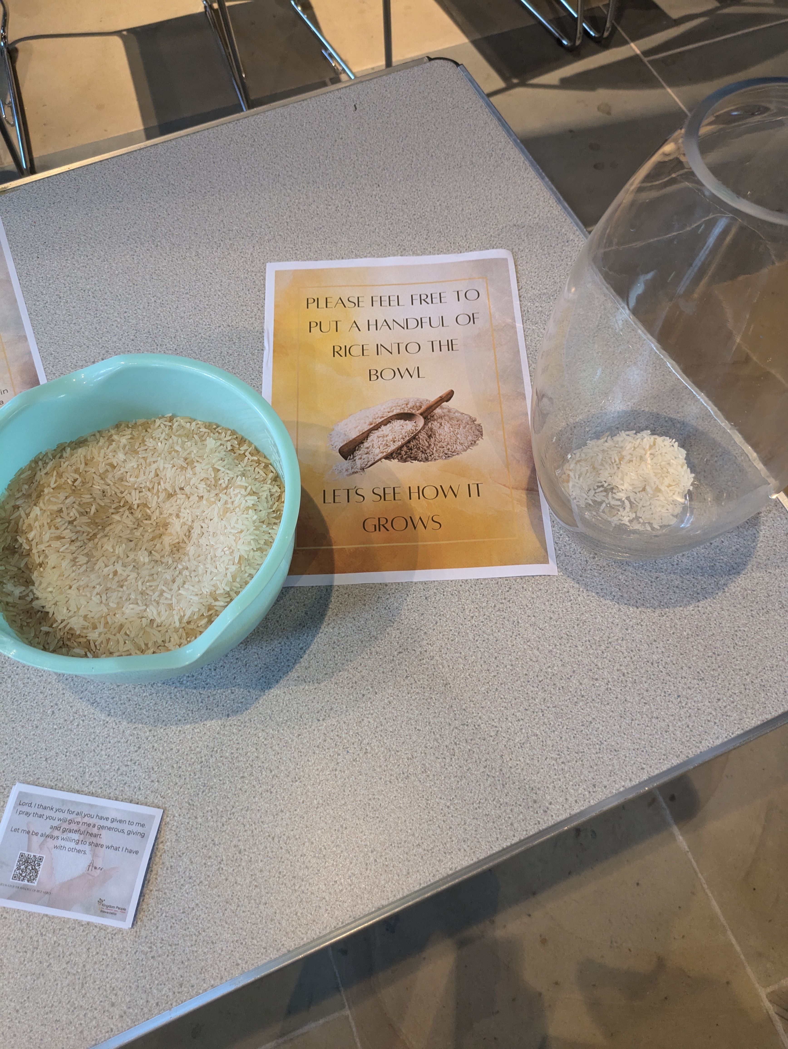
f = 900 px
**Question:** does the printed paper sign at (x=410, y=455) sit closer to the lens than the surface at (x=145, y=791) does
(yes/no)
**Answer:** no

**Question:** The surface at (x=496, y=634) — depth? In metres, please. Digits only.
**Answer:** 0.643

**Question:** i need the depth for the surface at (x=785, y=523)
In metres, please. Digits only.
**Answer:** 0.688

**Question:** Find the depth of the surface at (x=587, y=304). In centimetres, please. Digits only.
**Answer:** 62.8

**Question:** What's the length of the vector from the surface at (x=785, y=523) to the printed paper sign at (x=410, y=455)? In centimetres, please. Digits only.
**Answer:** 29.1

